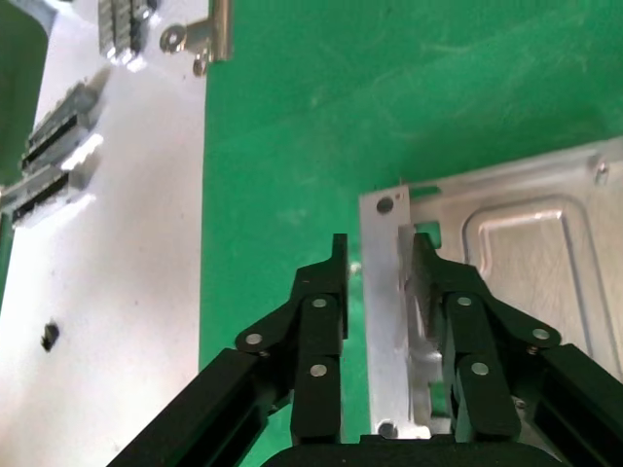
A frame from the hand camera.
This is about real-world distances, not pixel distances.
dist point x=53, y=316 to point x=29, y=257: 5 in.
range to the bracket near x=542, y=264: 7 in.
